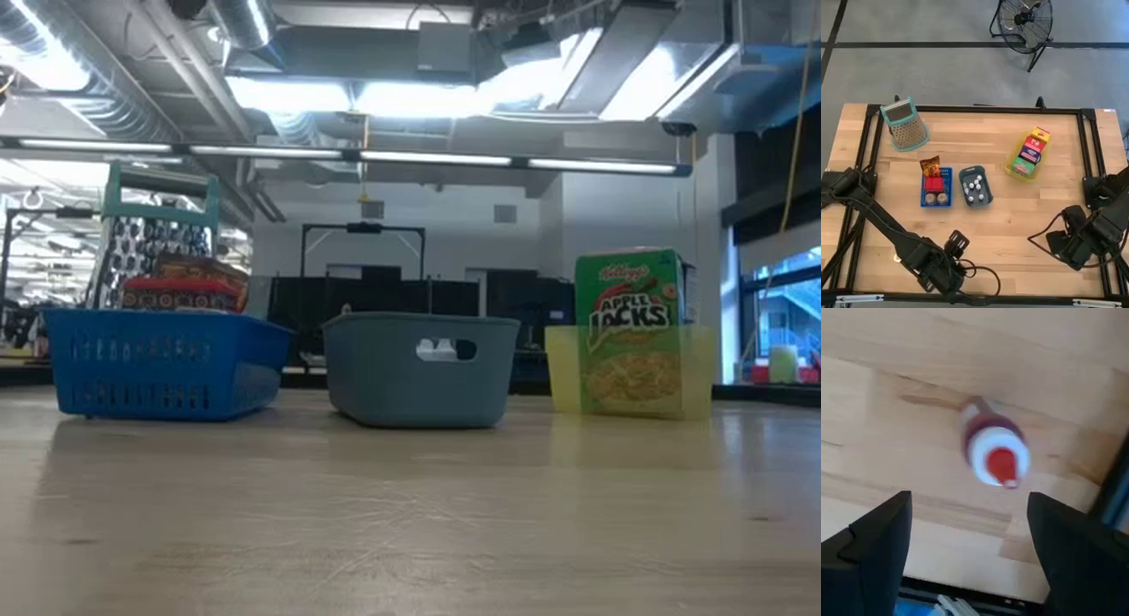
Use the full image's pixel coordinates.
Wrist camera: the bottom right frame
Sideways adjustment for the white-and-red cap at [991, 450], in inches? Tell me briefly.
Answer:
0.4 inches right, approximately.
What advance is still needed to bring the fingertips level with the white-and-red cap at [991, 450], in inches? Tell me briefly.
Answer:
1.3 inches forward.
